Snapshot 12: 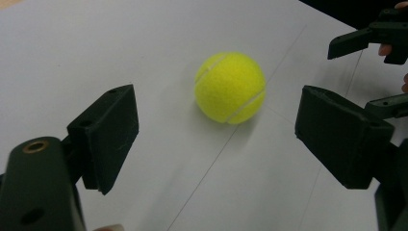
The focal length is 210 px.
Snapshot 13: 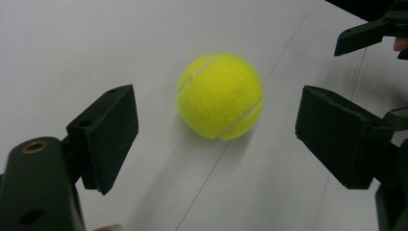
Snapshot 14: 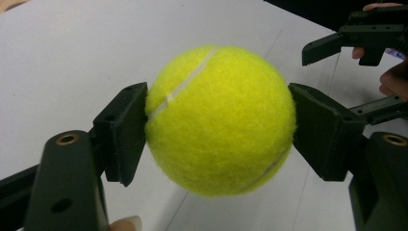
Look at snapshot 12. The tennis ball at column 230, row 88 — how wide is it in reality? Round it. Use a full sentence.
The breadth of the tennis ball at column 230, row 88 is about 6 centimeters.
